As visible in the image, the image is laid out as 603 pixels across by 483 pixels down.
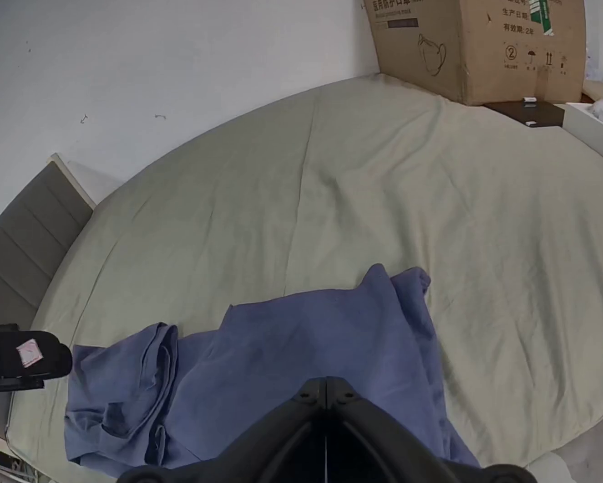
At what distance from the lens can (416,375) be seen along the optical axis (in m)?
0.153

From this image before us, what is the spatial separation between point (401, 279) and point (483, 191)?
185mm

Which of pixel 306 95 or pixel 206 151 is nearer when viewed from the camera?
pixel 206 151

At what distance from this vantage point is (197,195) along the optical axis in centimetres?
52.2

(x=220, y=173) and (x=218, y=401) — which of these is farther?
(x=220, y=173)

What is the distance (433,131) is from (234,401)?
1.669 feet

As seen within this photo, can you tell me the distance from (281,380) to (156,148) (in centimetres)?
117.7

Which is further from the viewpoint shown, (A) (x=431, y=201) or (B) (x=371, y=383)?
(A) (x=431, y=201)

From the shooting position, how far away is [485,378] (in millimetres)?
140

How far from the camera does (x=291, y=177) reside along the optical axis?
1.410ft

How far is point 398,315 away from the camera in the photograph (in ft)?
0.623

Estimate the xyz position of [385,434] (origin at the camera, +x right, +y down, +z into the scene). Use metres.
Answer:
(0.023, 0.054, 0.056)

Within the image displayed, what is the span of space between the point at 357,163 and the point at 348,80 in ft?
2.443

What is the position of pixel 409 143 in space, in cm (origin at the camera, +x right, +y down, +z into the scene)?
(18.0, -17.2, 39.9)

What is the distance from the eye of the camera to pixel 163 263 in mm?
392

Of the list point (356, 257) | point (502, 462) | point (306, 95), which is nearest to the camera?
point (502, 462)

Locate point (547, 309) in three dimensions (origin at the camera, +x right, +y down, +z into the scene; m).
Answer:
(0.215, 0.052, 0.151)

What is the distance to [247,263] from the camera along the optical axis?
316 millimetres

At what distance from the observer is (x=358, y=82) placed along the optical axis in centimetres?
83.7

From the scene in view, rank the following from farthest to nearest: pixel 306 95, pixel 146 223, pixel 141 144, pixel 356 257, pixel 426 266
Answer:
pixel 141 144 → pixel 306 95 → pixel 146 223 → pixel 356 257 → pixel 426 266

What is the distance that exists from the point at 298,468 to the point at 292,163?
461mm

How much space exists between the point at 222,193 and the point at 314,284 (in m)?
0.307

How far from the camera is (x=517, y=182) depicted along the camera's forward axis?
0.266m
